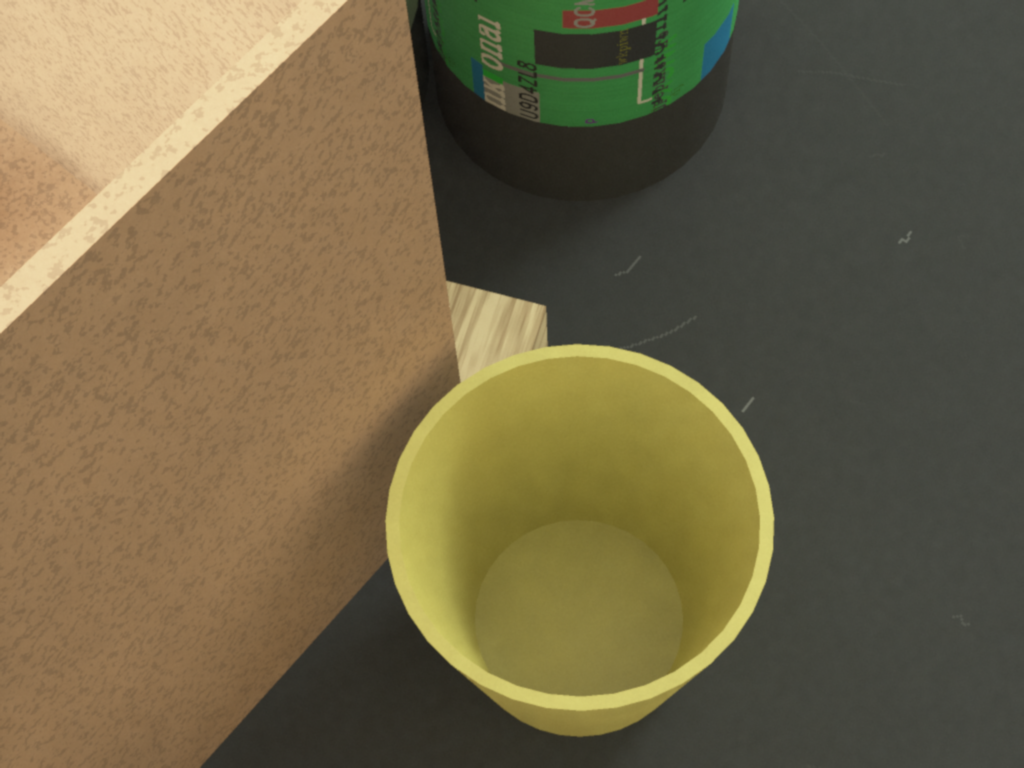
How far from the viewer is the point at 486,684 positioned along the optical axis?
0.375 m

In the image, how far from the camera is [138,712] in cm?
39.1

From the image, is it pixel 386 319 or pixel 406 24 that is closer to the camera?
pixel 406 24

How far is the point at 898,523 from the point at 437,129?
17.8cm

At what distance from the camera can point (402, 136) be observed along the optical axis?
1.060 feet

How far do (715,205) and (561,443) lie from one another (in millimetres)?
111

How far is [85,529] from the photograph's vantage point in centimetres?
31.6

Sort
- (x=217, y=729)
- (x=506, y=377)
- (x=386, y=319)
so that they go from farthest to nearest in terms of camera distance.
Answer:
(x=217, y=729)
(x=506, y=377)
(x=386, y=319)

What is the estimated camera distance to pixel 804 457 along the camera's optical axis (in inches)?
18.86

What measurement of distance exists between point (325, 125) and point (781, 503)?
0.219 m

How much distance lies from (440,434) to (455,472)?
0.061 ft

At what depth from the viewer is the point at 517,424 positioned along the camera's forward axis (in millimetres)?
425

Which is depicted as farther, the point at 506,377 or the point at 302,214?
the point at 506,377

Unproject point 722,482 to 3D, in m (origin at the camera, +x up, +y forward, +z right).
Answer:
(-0.023, 0.411, 0.049)

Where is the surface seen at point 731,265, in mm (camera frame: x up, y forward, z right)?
(34, 504, 63)

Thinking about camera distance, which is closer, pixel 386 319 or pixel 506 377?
pixel 386 319

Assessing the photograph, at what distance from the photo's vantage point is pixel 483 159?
0.514 m

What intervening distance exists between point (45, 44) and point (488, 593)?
0.179m

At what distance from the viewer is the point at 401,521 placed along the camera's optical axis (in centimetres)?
39.3

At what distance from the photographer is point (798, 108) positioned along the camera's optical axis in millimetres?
525

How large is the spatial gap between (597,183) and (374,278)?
16.6cm

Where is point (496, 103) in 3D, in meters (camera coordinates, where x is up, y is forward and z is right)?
(0.076, 0.480, -0.004)

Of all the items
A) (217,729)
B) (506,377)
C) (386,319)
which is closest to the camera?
(386,319)
